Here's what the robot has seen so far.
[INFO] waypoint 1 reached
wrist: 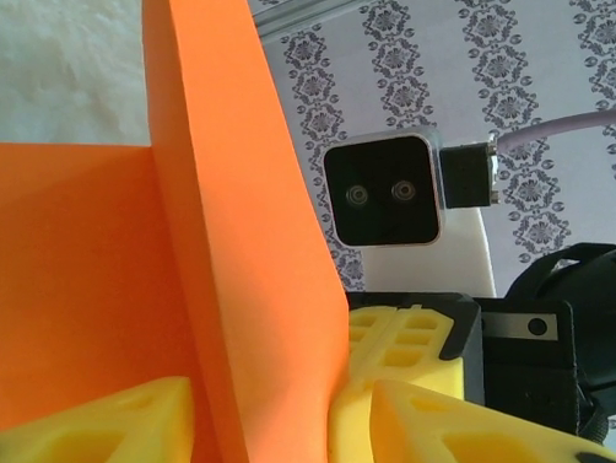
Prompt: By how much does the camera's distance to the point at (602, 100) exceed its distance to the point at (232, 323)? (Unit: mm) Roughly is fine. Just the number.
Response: 570

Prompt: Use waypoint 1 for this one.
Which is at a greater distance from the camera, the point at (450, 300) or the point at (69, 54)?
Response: point at (69, 54)

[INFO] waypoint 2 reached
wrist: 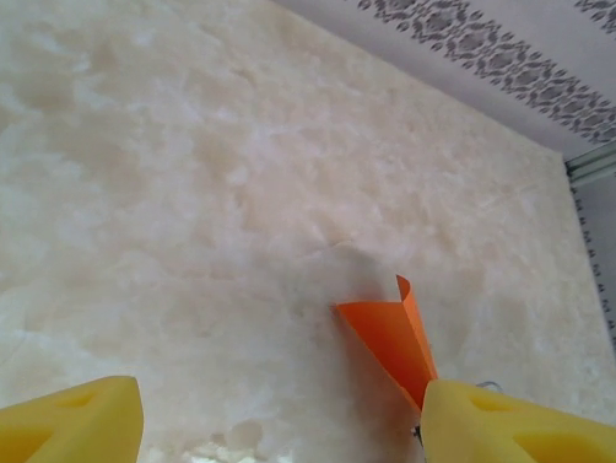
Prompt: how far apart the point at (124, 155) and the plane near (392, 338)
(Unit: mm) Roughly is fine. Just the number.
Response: 243

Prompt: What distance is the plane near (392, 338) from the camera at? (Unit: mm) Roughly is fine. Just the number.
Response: 375

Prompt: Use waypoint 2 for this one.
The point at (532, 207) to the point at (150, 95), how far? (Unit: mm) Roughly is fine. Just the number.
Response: 546

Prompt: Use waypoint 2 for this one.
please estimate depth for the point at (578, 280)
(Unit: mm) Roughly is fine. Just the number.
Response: 703

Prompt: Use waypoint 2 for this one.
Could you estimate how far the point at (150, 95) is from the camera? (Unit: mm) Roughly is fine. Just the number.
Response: 375

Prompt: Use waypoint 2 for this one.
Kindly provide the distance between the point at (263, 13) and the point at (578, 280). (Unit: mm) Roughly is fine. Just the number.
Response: 561

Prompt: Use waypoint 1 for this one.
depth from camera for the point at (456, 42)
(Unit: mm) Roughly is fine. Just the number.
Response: 705

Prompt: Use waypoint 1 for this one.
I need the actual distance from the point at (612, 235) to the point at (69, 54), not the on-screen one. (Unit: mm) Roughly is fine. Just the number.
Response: 675

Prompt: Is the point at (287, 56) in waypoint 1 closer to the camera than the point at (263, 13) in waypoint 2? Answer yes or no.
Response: No.

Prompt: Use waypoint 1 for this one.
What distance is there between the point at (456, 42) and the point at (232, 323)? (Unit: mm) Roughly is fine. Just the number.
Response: 721

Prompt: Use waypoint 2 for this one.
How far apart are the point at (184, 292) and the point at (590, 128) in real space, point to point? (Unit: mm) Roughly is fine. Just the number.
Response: 717

